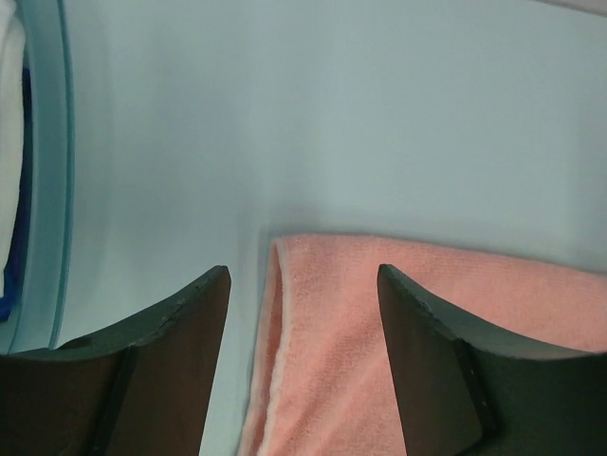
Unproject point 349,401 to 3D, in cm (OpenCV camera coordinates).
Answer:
(3.1, 11.2, 24.1)

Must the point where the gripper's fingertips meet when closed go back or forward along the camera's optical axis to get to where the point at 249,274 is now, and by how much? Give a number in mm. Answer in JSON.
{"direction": "forward", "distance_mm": 82}

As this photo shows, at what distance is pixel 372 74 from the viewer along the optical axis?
0.260 metres

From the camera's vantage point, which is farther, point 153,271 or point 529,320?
point 529,320

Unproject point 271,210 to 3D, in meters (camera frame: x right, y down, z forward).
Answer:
(-0.020, -0.012, 0.237)

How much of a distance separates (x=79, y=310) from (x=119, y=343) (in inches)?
6.34

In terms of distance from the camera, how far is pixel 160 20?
8.83 inches

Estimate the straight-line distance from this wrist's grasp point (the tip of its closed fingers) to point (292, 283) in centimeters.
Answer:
8.4

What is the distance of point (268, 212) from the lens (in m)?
0.236

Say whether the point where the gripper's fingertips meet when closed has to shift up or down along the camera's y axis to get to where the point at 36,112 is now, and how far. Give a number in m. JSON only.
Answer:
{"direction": "up", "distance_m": 0.065}

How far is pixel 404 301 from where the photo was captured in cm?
11.4

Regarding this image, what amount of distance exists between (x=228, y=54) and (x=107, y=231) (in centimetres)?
13.0

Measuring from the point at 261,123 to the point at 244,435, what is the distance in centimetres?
19.6

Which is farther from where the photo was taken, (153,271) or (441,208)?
(441,208)

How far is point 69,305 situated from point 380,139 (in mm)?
218

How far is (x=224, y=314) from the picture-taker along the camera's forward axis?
0.467 ft

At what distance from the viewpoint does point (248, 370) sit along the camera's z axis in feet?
0.756

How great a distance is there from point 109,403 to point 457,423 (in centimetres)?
6.6

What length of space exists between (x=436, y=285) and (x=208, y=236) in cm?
15.9

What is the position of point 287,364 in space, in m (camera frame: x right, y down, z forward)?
(-0.009, 0.084, 0.231)

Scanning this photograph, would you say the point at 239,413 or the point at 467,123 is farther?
the point at 467,123

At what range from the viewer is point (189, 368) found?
0.101m

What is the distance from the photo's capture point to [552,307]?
28.5cm

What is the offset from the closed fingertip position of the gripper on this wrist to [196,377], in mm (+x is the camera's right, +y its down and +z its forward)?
(-29, 25, -41)

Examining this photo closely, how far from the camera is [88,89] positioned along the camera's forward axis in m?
0.211
